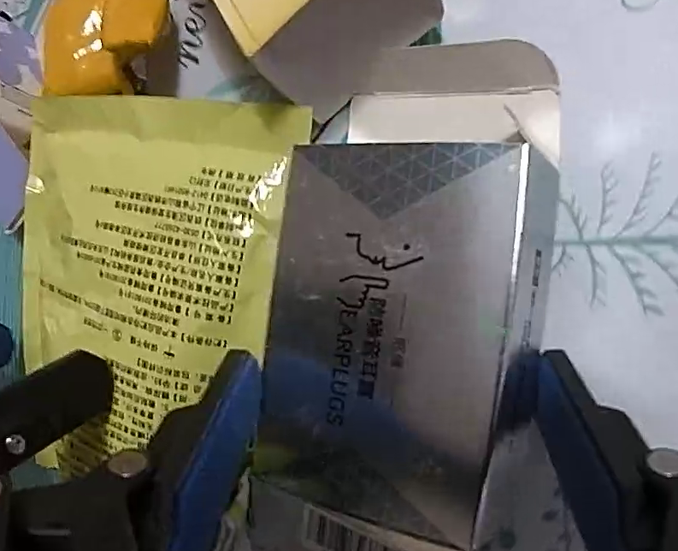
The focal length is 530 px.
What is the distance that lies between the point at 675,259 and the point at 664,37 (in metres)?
0.06

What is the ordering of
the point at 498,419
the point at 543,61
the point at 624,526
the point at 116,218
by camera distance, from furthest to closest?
1. the point at 116,218
2. the point at 543,61
3. the point at 498,419
4. the point at 624,526

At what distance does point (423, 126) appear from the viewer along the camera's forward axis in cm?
13.0

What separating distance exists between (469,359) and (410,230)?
29mm

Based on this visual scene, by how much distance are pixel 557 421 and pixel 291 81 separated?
0.10 m

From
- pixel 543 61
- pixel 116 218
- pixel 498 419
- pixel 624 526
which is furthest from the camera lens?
pixel 116 218

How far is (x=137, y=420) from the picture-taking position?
0.453 feet

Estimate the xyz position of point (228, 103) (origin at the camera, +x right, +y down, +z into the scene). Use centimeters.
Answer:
(-3.1, -4.6, 13.5)

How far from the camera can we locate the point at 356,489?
0.350 feet

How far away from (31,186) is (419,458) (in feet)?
0.51

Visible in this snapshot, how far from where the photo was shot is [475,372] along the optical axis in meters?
0.10

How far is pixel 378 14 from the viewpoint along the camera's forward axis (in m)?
0.12

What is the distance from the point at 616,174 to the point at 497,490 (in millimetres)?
82

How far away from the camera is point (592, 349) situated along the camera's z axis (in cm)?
11.7

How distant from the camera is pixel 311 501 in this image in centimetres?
11.2

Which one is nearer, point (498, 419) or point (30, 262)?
point (498, 419)

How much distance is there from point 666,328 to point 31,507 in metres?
0.14

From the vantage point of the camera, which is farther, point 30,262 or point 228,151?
point 30,262

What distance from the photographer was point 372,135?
13.6 centimetres

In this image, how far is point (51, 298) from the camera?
15.7 cm

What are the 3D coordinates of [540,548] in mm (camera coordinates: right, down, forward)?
(51, 74, 118)

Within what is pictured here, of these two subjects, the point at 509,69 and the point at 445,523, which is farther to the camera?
the point at 509,69

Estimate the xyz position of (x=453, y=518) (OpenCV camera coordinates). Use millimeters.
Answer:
(22, 50, 96)
